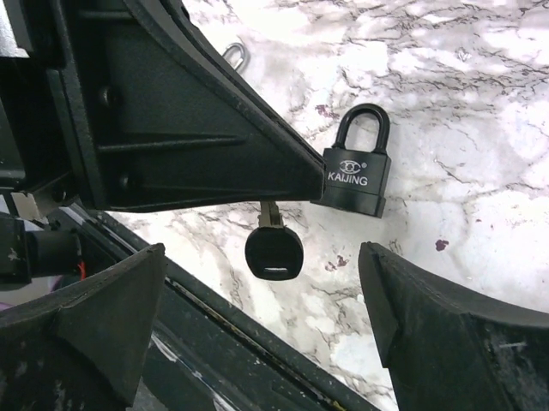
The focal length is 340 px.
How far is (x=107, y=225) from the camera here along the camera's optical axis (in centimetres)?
45.8

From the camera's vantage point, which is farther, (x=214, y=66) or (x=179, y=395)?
(x=179, y=395)

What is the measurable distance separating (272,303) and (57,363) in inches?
9.93

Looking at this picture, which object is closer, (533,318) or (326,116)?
(533,318)

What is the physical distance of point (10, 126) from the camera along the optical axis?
0.092 m

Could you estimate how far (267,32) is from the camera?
1.096 ft

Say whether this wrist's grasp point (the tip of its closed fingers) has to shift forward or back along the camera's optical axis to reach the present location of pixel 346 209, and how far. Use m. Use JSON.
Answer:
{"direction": "forward", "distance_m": 0.106}

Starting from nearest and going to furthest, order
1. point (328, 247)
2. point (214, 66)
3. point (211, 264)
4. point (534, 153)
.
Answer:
point (214, 66)
point (534, 153)
point (328, 247)
point (211, 264)

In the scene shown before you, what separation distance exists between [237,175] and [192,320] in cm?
29.0

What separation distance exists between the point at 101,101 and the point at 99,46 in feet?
0.053

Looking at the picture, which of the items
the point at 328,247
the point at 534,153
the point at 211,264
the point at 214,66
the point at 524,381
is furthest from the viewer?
the point at 211,264

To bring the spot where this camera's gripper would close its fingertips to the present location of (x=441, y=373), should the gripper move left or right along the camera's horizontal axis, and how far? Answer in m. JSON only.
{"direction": "right", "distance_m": 0.045}

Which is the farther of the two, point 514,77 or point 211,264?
point 211,264

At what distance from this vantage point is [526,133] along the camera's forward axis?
224mm

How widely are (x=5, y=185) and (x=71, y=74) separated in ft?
0.124

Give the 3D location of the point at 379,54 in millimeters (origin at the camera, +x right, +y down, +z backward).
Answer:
(85, -127, -277)

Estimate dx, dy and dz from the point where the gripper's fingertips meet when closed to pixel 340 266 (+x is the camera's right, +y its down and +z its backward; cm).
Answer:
(6.0, 3.1, -13.7)

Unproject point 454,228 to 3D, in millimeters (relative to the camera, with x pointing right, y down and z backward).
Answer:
(129, 15, -244)

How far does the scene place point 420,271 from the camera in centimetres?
10.6

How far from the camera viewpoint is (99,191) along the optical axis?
4.42 inches

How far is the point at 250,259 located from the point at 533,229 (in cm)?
19.5

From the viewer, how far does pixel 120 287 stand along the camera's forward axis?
0.106m

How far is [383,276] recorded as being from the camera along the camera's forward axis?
121 mm

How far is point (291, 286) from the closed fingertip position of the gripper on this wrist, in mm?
170

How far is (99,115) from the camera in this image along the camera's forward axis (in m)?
0.105

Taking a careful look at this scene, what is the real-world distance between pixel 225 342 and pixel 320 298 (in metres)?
0.121

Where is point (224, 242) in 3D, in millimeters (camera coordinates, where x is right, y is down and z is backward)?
(-55, 36, -350)
